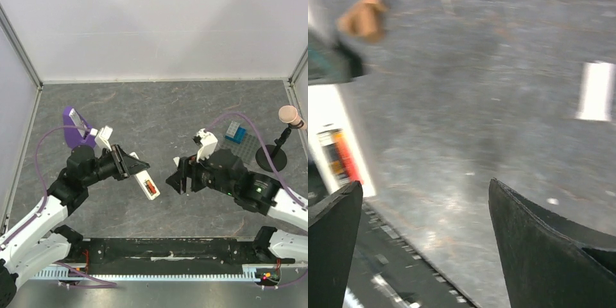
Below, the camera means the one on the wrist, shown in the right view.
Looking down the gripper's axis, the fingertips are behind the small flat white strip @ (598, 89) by 6in.
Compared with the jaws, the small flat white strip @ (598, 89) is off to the right.
